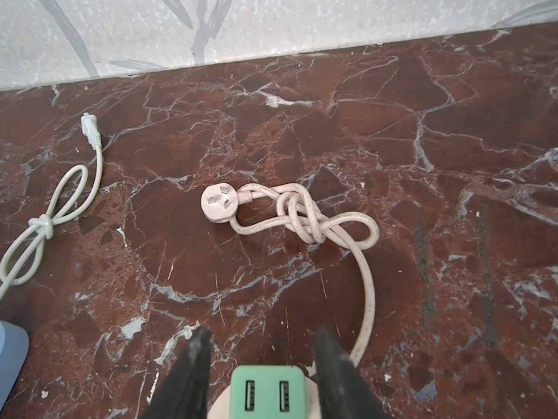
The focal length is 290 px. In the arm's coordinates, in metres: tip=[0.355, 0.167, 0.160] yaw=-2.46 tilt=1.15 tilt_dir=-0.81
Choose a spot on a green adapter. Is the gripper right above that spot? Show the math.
Green adapter: at (267, 390)
Going straight down, the gripper lands at: (281, 372)
Offset right in the picture ≈ -0.008 m
Offset up in the picture ≈ -0.008 m
Picture right, in the arm's axes = (cos(yaw), sin(yaw)) = (cos(-2.46), sin(-2.46)) = (-0.777, -0.630)
Picture up, in the arm's axes = (-sin(yaw), cos(yaw)) = (0.630, -0.777)
Move = offset right × picture right + offset up × picture up = -0.008 × (-0.777, -0.630) + (-0.008) × (0.630, -0.777) = (0.001, 0.011) m
Goal = tip + move = (0.355, 0.167) + (0.001, 0.011) = (0.356, 0.178) m
Length of the move = √(0.001² + 0.011²) = 0.011 m
Lined up (within 0.02 m)? 0.011 < 0.02, so yes
